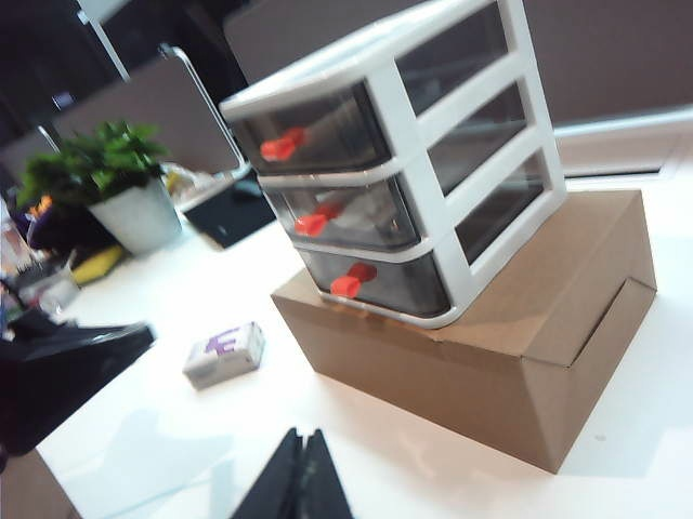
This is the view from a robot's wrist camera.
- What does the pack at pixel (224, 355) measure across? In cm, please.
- ~5.0 cm
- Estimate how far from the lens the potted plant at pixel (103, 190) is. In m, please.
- ~0.924 m
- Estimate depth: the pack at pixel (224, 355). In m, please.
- ~0.494 m
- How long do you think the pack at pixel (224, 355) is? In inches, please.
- ~3.4 in
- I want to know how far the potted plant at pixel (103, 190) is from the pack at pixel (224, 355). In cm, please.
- ~59.0 cm
